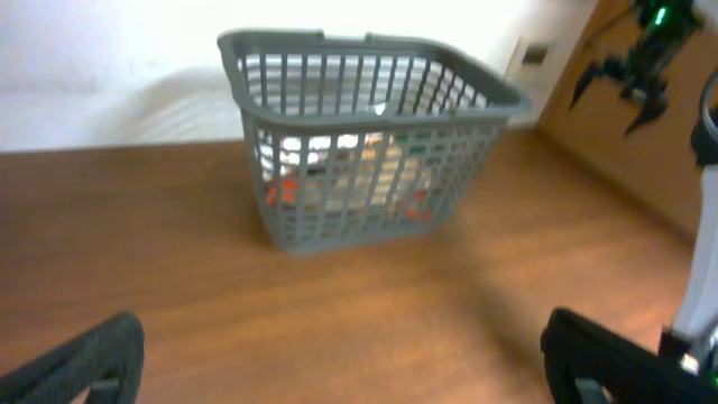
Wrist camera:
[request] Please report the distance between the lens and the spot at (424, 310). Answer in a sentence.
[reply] It's 56.8 cm away.
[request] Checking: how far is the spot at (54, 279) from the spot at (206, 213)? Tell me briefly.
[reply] ~22.8 cm
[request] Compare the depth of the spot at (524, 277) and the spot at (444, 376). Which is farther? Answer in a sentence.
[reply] I think the spot at (524, 277).
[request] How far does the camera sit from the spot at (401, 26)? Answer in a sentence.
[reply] The camera is 80.5 cm from the spot at (401, 26).
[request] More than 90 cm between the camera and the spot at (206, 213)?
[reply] nope
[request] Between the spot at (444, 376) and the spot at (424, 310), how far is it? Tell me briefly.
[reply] Straight line: 10.3 cm.
